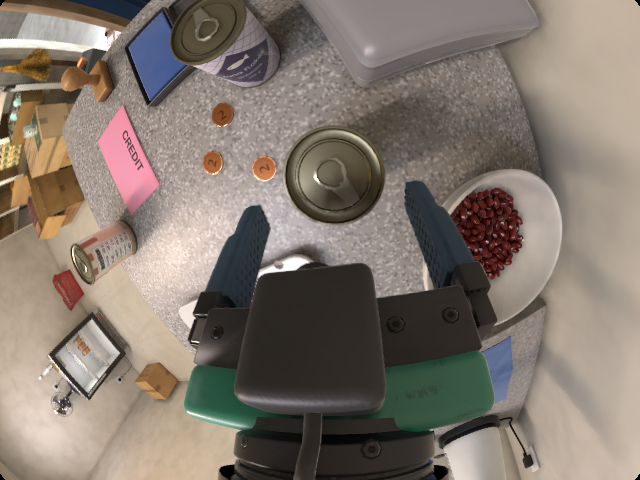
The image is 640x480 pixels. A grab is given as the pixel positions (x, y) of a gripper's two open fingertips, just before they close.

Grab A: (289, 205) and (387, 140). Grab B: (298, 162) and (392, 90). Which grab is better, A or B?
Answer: A

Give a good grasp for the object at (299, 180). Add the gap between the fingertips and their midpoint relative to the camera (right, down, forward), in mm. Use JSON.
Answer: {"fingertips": [[280, 153], [390, 192]], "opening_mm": 79, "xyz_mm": [10, -46, 154]}

